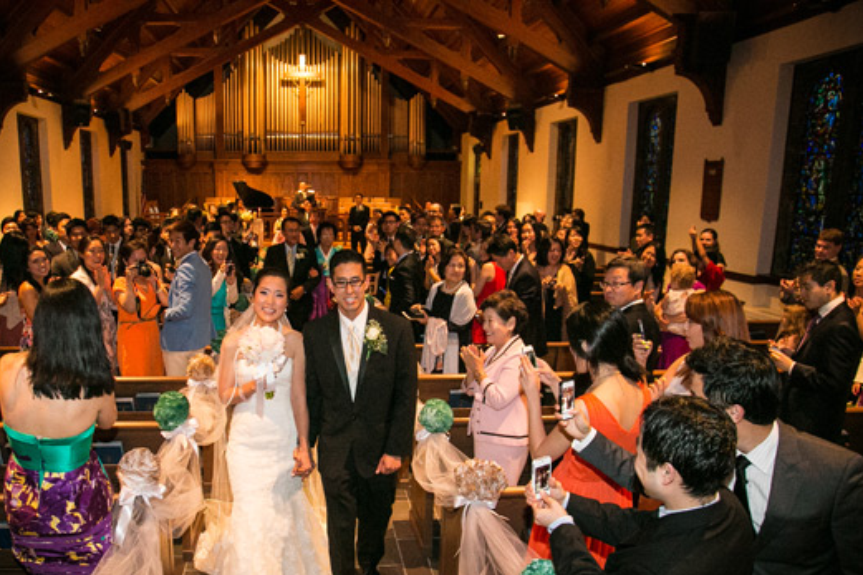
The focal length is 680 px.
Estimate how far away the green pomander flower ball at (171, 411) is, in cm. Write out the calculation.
Opposite edges: (171, 390), (171, 431)
Actual size ≈ 20.3 cm
Size in pixels = 431 − 390 = 41 px
Distance from the camera = focal length × actual size ÷ size in pixels = 680 × 20.3 ÷ 41 = 336.7 cm
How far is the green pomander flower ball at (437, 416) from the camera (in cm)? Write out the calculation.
Opposite edges: (417, 417), (453, 417)
Actual size ≈ 17.9 cm
Size in pixels = 453 − 417 = 36 px
Distance from the camera = focal length × actual size ÷ size in pixels = 680 × 17.9 ÷ 36 = 338.1 cm
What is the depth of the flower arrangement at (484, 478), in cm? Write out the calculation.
Opposite edges: (454, 481), (506, 481)
Actual size ≈ 20.7 cm
Size in pixels = 506 − 454 = 52 px
Distance from the camera = focal length × actual size ÷ size in pixels = 680 × 20.7 ÷ 52 = 270.7 cm
